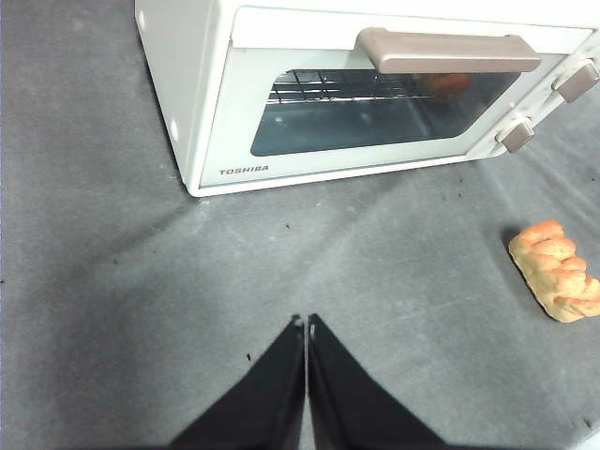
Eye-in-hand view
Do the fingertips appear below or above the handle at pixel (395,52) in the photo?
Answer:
below
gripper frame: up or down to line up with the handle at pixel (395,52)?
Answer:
up
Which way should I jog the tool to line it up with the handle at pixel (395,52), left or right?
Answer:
right
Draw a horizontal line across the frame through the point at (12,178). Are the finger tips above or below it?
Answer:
below
